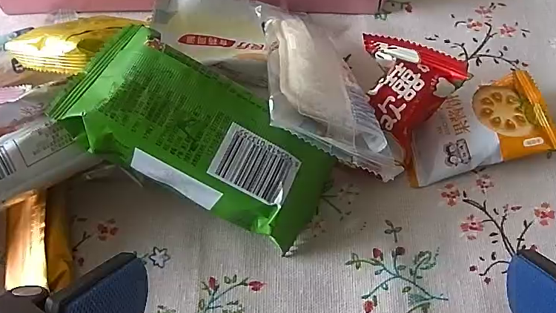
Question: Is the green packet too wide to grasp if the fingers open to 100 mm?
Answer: No.

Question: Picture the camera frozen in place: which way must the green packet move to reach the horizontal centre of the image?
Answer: Right.

